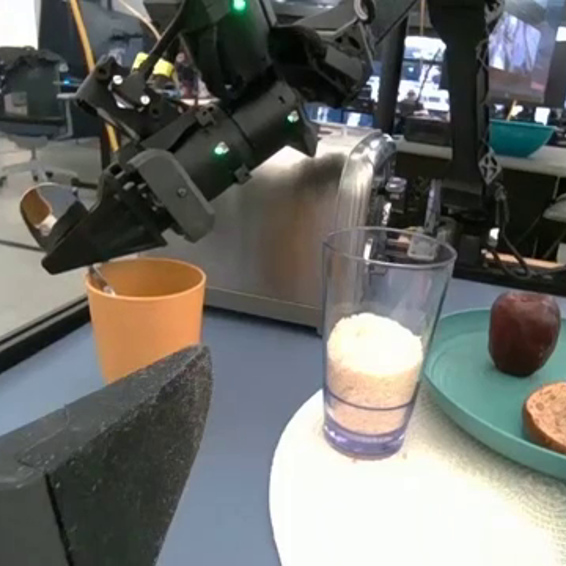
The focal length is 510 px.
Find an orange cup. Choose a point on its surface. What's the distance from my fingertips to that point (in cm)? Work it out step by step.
Where the fingertips would meet: pixel (393, 377), depth ≈ 11.0 cm
Orange cup: pixel (147, 316), depth ≈ 33.8 cm
Forward = object depth - fingertip depth = 33.8 - 11.0 = 22.8 cm
Right of the fingertips ≈ -14.2 cm
Down from the fingertips ≈ 0.0 cm
Straight-line distance = √(forward² + right² + down²) = √(22.8² + (-14.2)² + 0.0²) = 26.9 cm
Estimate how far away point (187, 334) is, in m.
0.363
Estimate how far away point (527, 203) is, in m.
1.021
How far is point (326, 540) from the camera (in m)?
0.297
